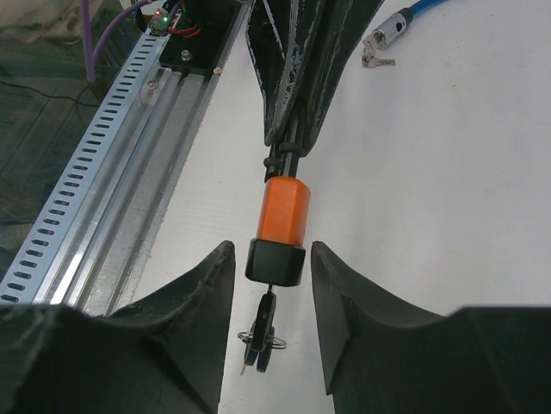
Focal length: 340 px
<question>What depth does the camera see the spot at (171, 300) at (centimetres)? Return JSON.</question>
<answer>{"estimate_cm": 8.2}</answer>
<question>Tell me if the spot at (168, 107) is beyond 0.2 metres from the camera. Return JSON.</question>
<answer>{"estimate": true}</answer>
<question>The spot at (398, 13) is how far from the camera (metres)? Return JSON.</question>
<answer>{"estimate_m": 0.402}</answer>
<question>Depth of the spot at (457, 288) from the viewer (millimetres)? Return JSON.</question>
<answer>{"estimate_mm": 291}</answer>
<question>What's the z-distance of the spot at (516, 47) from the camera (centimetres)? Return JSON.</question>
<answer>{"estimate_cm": 40.7}</answer>
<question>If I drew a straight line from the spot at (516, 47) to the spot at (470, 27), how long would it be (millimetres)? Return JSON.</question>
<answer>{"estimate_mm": 61}</answer>
